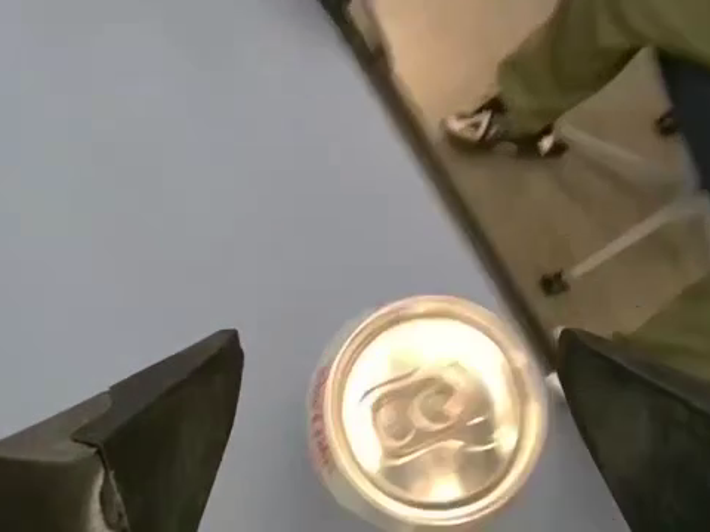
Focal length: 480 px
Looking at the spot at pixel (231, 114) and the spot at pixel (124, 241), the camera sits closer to the spot at pixel (124, 241).
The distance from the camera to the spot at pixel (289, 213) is 11.6 inches.
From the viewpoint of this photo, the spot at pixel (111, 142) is 11.9 inches away.
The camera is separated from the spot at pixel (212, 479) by 3.5 inches.
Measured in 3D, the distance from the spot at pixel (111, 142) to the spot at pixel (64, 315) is 4.6 inches.
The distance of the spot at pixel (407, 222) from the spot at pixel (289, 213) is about 2.9 inches.
